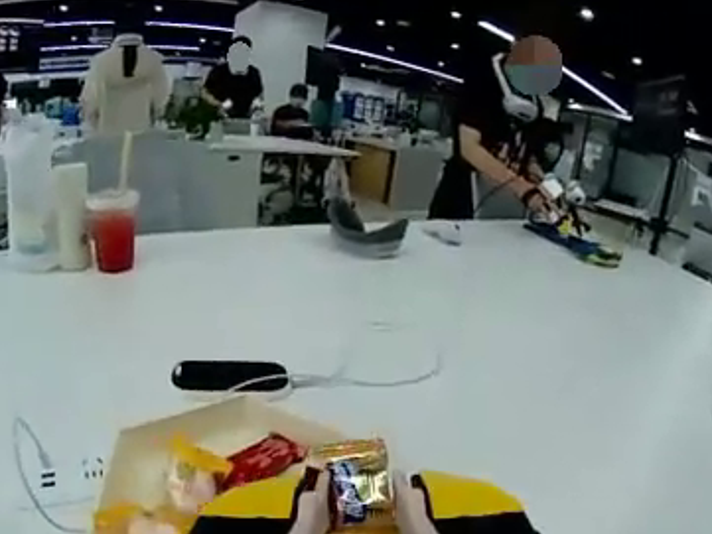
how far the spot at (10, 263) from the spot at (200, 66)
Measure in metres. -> 5.821 metres
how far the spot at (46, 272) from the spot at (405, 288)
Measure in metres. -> 0.615 metres
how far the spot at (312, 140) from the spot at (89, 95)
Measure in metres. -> 2.346 metres
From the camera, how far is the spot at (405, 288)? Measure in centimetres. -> 70.4 centimetres
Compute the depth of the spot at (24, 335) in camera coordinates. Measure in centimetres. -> 38.9 centimetres
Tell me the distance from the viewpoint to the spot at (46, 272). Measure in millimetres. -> 549 millimetres
